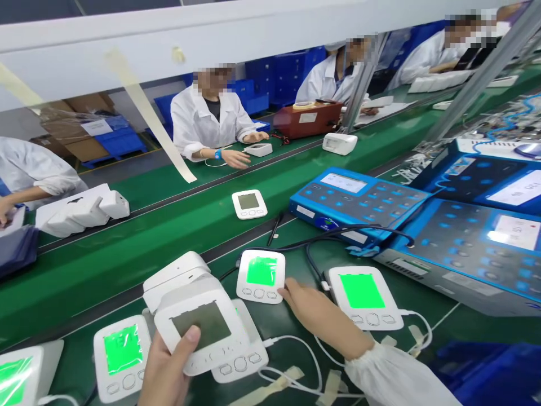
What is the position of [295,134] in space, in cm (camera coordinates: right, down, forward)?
(12.4, -48.5, 102.7)

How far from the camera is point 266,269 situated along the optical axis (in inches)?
15.21

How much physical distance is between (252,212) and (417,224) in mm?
368

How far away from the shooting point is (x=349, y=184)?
507mm

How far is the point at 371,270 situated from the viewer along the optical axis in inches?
15.54

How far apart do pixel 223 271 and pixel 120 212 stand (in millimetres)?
454

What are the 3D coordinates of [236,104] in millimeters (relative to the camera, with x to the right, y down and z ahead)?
(-179, -674, 926)

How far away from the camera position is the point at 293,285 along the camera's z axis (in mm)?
351

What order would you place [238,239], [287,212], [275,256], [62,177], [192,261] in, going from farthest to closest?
[62,177] > [287,212] > [238,239] > [275,256] > [192,261]

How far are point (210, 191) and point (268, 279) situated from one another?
47.4 cm

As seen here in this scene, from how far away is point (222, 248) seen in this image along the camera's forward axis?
0.46 metres

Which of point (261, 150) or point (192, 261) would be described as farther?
point (261, 150)

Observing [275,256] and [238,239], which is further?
[238,239]

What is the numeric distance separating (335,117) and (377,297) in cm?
99.9

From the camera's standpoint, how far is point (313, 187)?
512 millimetres

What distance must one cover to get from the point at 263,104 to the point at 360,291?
13.525ft

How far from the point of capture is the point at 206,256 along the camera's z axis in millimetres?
445

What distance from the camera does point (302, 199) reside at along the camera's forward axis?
1.626 ft

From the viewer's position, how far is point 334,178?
529 mm

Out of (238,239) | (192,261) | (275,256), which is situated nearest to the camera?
(192,261)

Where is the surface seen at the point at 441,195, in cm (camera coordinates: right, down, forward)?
(38.3, -2.2, 50.3)

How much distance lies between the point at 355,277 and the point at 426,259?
12.2 cm
